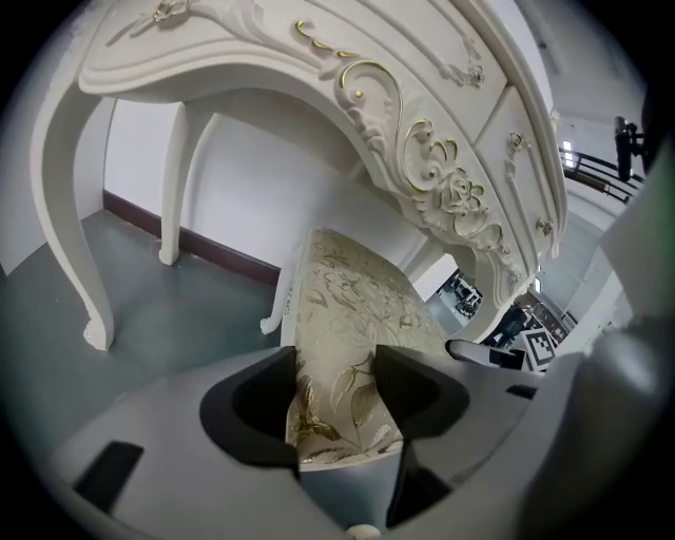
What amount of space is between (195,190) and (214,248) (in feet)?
0.839

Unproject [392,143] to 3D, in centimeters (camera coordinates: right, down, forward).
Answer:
(3.9, -8.6, 8.9)

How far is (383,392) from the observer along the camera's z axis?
0.080 m

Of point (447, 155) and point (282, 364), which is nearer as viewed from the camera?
point (282, 364)

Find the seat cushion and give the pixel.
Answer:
(353,349)

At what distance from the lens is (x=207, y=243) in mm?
571

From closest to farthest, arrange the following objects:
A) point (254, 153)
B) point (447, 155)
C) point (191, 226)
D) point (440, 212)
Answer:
point (447, 155), point (440, 212), point (254, 153), point (191, 226)

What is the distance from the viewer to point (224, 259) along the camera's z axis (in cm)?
63.9

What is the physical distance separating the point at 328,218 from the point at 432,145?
0.506m

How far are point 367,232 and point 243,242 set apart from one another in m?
0.515

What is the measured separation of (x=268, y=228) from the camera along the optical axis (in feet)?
1.905

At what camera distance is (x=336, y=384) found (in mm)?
80

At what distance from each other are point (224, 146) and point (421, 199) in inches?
22.96

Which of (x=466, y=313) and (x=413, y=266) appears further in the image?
(x=466, y=313)

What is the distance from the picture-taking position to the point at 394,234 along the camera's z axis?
640mm

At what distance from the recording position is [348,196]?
0.522 meters

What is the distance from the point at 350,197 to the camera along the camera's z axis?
0.524 m

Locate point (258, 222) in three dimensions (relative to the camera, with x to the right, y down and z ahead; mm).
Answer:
(-289, -181, 556)
